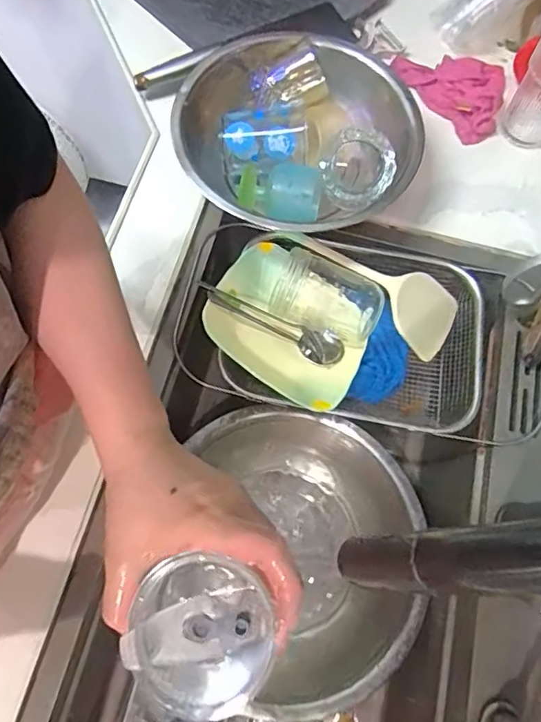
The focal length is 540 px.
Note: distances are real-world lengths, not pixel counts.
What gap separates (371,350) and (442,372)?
0.292 feet

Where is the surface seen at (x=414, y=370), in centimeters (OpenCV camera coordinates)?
(17.8, 1.0, 67.9)

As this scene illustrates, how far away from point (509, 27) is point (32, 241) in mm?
767

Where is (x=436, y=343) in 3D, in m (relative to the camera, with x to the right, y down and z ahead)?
(0.193, -0.022, 0.636)

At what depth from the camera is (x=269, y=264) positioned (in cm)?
65.8

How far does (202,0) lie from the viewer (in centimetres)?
75.7

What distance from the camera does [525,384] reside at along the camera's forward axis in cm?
62.0

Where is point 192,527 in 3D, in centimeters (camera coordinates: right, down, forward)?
(-4.6, 9.7, 32.0)

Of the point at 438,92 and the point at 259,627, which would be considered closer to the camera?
the point at 259,627

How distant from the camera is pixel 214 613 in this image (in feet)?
1.062

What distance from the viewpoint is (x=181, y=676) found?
0.319m

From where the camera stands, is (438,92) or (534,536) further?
(438,92)

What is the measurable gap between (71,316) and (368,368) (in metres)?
0.398

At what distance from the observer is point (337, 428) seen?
71.1cm

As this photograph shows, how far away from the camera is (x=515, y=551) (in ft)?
0.706

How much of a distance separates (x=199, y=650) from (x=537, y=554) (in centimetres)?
20.4

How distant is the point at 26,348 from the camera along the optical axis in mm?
374

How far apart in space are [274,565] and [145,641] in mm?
90

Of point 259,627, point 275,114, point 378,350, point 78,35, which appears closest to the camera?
point 259,627

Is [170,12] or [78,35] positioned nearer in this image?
[170,12]

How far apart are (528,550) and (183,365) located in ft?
1.421

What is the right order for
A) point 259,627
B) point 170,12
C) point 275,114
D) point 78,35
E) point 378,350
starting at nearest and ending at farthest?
point 259,627 → point 275,114 → point 378,350 → point 170,12 → point 78,35

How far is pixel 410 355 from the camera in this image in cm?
67.7
